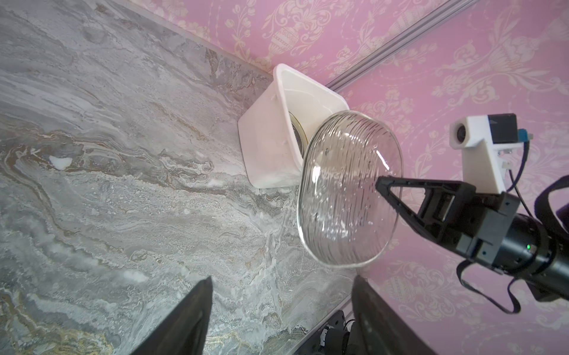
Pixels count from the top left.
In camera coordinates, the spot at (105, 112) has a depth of 32.4 centimeters.
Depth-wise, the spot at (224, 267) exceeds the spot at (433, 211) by 16.9 centimeters.
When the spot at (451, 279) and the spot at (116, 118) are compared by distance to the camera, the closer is the spot at (116, 118).
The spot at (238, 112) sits 53.4 centimeters from the camera.
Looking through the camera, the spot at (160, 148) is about 36.7 centimeters away.
